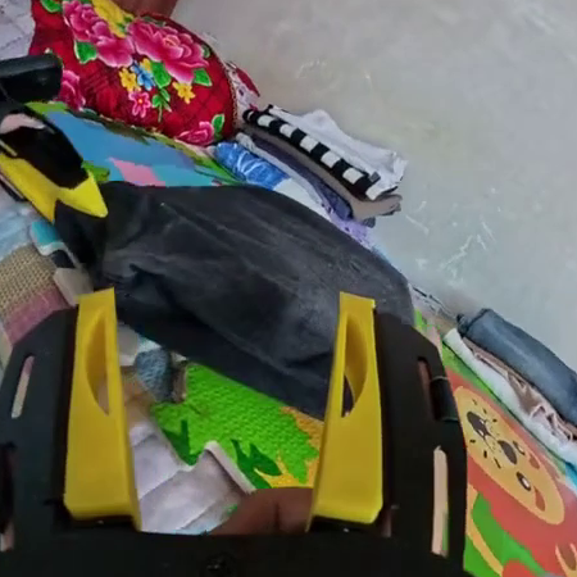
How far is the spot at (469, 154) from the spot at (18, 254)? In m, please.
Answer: 1.048 m
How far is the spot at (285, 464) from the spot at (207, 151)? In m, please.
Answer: 0.901 m
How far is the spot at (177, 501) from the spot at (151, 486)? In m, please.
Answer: 0.016 m
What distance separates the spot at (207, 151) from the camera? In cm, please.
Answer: 93.3 cm
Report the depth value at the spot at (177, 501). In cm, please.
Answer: 15.7 cm
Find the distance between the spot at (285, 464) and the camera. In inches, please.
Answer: 8.1 in
